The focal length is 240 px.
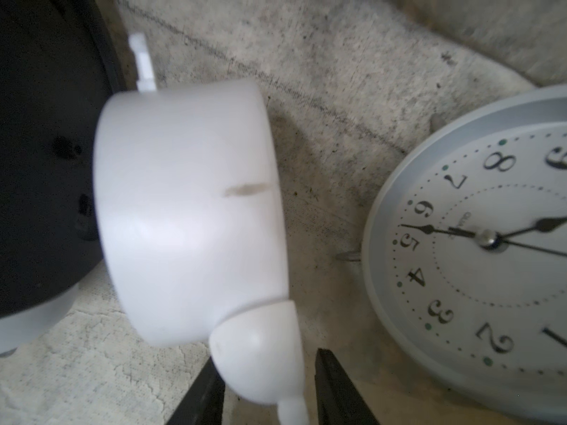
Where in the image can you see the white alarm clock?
(184, 206)

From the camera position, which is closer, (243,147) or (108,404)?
(243,147)

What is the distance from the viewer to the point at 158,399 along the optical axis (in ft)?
0.359

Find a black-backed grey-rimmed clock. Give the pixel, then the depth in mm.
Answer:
(16, 183), 68 mm

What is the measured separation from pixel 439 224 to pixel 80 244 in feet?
0.491

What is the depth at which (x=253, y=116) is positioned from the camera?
0.212 ft

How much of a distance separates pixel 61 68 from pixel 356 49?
12.3 centimetres

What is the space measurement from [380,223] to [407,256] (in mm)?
20

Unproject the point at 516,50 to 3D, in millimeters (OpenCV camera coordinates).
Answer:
(99, -64, 110)

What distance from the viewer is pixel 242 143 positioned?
61mm

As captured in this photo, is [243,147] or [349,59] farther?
[349,59]

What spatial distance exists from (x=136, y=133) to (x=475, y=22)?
133mm

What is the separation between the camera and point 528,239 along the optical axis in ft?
0.273

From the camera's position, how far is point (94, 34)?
0.326 feet

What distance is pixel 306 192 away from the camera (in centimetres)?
14.2

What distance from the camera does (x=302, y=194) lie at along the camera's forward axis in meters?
0.143

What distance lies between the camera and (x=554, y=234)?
7.9 centimetres

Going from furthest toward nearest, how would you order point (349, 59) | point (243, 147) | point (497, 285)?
point (349, 59) > point (497, 285) > point (243, 147)

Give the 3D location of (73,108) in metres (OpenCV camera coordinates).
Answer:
(-0.081, -0.037, 0.089)
